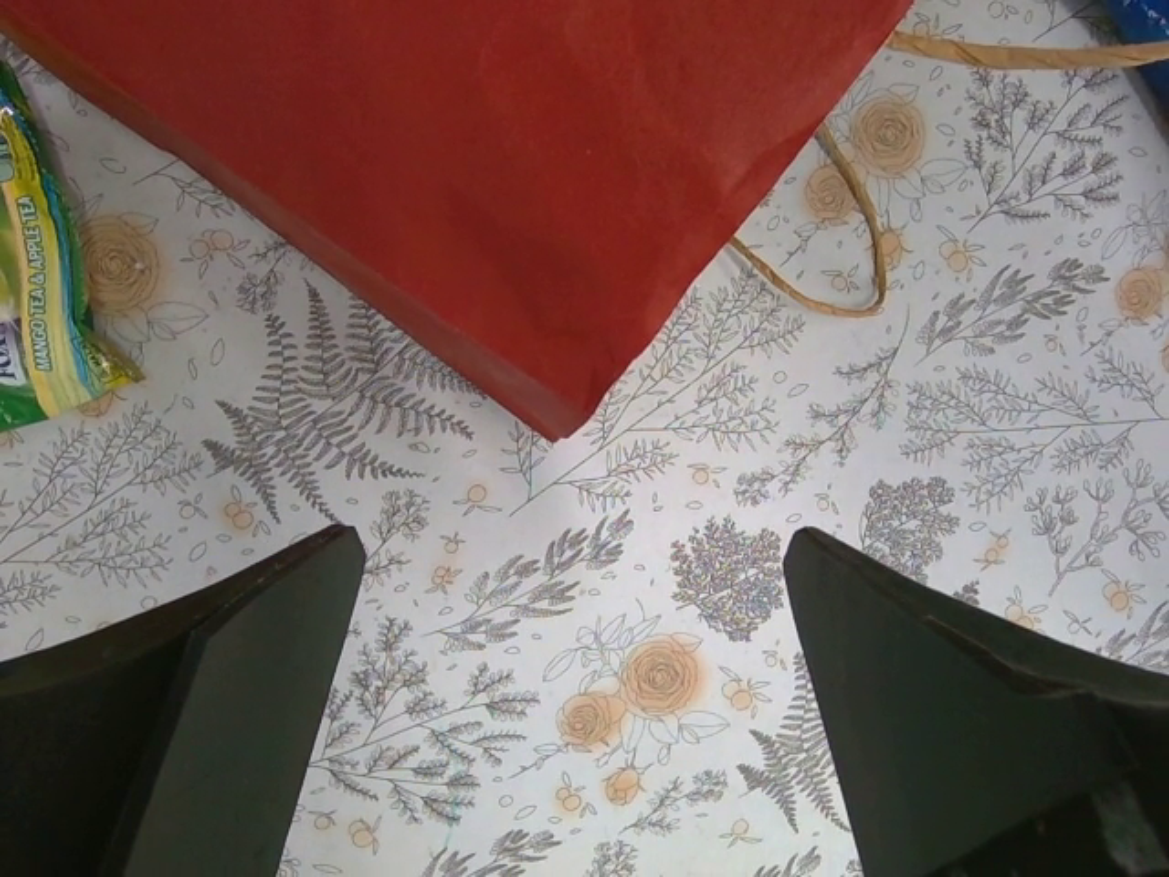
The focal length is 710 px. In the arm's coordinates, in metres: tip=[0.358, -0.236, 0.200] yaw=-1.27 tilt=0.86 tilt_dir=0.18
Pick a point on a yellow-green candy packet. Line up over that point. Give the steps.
Yellow-green candy packet: pixel (55, 366)
Where the gripper would land: (521, 477)
Offset right in the picture ≈ -0.189 m
Offset up in the picture ≈ 0.048 m
Picture right, in the arm's axes = (cos(yaw), sin(yaw)) = (cos(-1.27), sin(-1.27)) = (0.296, -0.955)
Picture up, in the arm's axes = (-sin(yaw), cos(yaw)) = (0.955, 0.296)
Move = offset right × picture right + offset up × picture up = -0.189 × (0.296, -0.955) + 0.048 × (0.955, 0.296) = (-0.010, 0.195) m
New position = tip + move = (0.358, -0.236) + (-0.010, 0.195) = (0.348, -0.041) m
Length of the move = √((-0.010)² + 0.195²) = 0.195 m
Lined up before moving (within 0.02 m)? 0.195 ≥ 0.02, so no
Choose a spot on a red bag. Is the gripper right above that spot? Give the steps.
Red bag: pixel (517, 172)
Where the gripper would land: (521, 477)
Offset right in the picture ≈ -0.009 m
Offset up in the picture ≈ 0.088 m
Picture right, in the arm's axes = (cos(yaw), sin(yaw)) = (cos(-1.27), sin(-1.27)) = (0.296, -0.955)
Picture up, in the arm's axes = (-sin(yaw), cos(yaw)) = (0.955, 0.296)
Move = offset right × picture right + offset up × picture up = -0.009 × (0.296, -0.955) + 0.088 × (0.955, 0.296) = (0.081, 0.035) m
New position = tip + move = (0.358, -0.236) + (0.081, 0.035) = (0.439, -0.201) m
Length of the move = √(0.081² + 0.035²) = 0.088 m
Lined up (within 0.02 m)? 0.088 ≥ 0.02, so no
